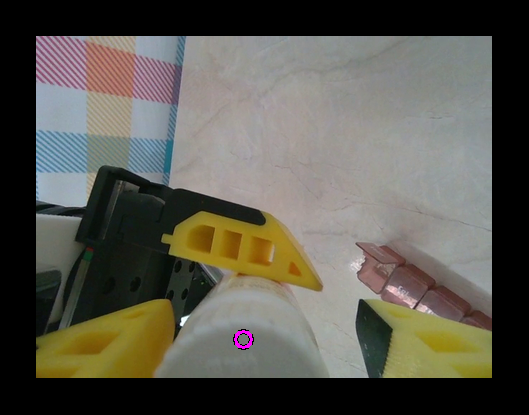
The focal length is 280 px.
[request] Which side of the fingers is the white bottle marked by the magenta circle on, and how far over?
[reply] left by 0.5 cm
